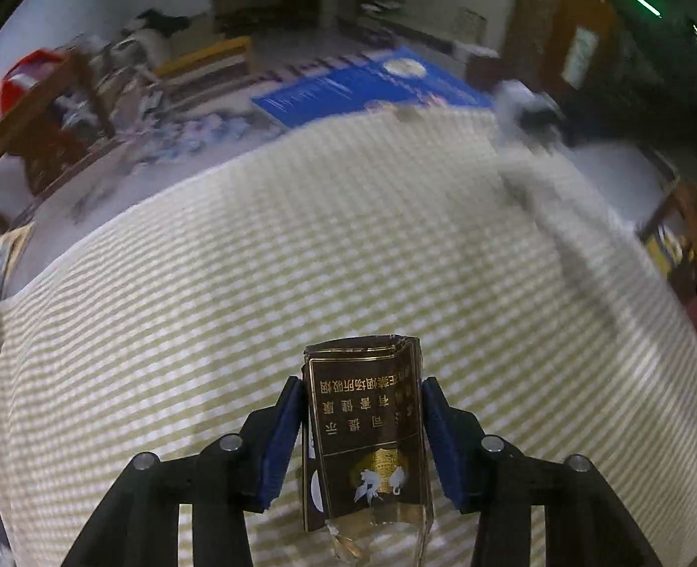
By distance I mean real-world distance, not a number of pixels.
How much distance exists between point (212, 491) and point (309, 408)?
48mm

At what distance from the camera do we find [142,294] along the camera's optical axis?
0.609ft

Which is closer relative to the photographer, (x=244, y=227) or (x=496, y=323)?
(x=496, y=323)

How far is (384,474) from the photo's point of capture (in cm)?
9.3

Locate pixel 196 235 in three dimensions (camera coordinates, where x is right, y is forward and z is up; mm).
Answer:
(-115, 211, 39)

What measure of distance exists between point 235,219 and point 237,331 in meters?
0.091

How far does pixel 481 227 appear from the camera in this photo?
210 mm

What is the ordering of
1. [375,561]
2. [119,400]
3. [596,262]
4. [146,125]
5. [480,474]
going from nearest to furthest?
[480,474] → [375,561] → [119,400] → [596,262] → [146,125]

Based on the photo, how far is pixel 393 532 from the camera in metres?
0.113

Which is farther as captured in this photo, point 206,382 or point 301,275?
point 301,275

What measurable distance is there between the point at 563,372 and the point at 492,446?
12.9 centimetres

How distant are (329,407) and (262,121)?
0.317 m

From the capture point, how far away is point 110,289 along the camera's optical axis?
7.47 inches

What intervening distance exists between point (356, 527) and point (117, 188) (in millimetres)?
379

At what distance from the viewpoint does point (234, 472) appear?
0.065 m

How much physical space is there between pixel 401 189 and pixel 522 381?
6.43 inches

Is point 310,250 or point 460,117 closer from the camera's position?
point 310,250

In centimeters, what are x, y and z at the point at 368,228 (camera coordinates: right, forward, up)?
(1.3, 20.9, 3.8)

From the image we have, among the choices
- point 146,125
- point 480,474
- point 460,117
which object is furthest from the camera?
point 146,125

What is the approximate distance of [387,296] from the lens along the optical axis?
0.596 feet

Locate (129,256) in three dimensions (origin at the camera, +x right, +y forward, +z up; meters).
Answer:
(-0.180, 0.204, 0.026)

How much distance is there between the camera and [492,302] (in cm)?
17.9

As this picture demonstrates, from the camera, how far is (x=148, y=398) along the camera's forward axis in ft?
0.488
